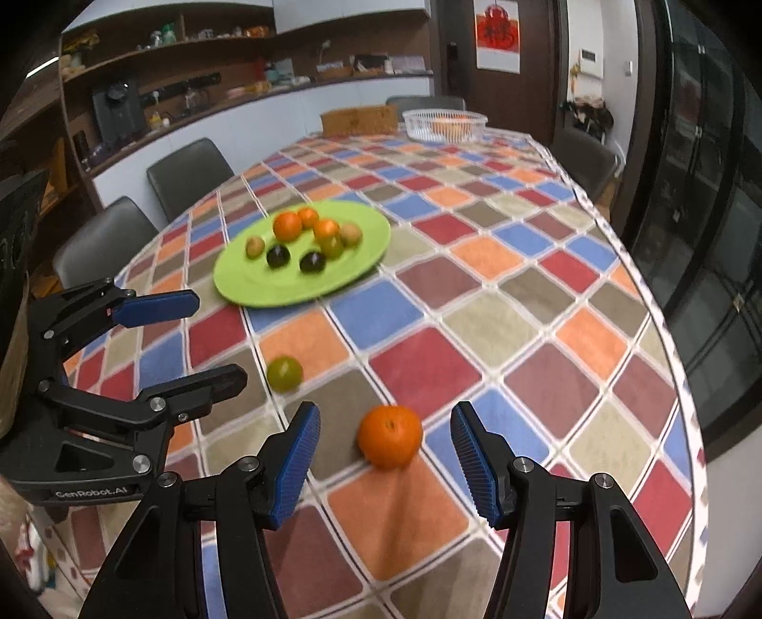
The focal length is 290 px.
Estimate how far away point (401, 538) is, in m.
0.144
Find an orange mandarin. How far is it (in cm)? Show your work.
Position in the image: (390, 436)
Edges: (355, 438), (423, 438)
Apparent size = 423 - 355 = 68 px
True size ≈ 4.1 cm
Depth = focal length · true size / apparent size = 290 · 4.1 / 68 = 17.5 cm
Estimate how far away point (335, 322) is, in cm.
26.5
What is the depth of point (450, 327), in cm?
25.1
